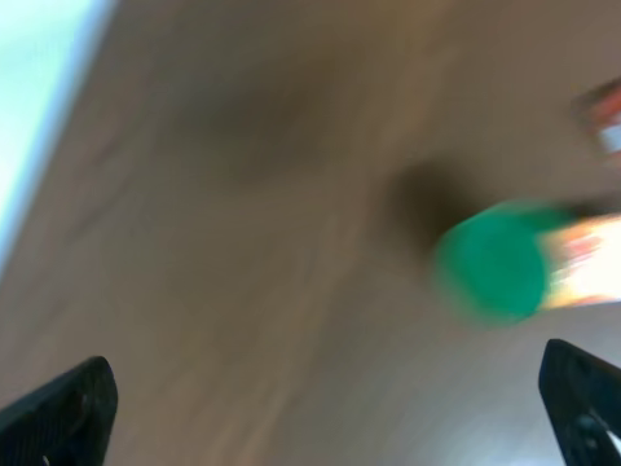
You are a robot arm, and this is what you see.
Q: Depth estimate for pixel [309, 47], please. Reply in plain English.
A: In camera coordinates, pixel [309, 47] has a depth of 37.7 cm.
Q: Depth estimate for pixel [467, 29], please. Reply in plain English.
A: In camera coordinates, pixel [467, 29] has a depth of 33.5 cm.
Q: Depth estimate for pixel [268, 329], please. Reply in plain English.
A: In camera coordinates, pixel [268, 329] has a depth of 37.1 cm.
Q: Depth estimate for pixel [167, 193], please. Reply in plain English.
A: In camera coordinates, pixel [167, 193] has a depth of 41.1 cm.
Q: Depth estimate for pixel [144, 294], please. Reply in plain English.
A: In camera coordinates, pixel [144, 294] has a depth of 41.1 cm.
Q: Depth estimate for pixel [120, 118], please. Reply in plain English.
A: In camera coordinates, pixel [120, 118] has a depth of 43.4 cm.
